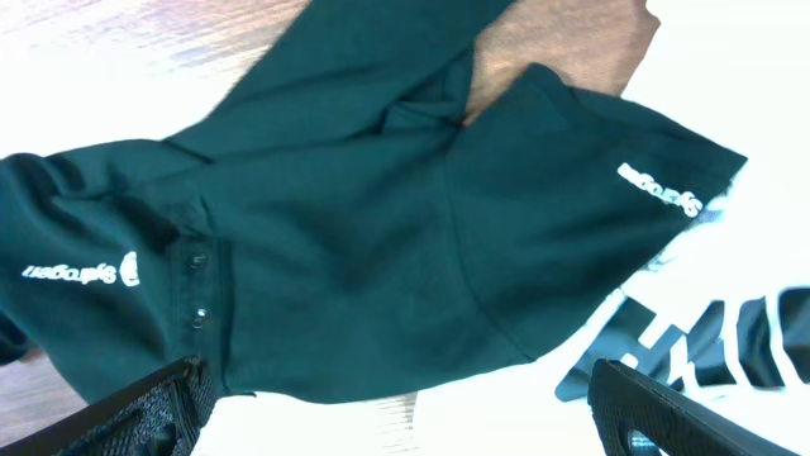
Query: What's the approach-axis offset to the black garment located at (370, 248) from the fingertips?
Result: 19.1 cm.
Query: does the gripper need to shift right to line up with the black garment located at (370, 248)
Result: No.
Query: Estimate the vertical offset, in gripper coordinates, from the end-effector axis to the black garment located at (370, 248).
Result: Down by 6.6 cm.
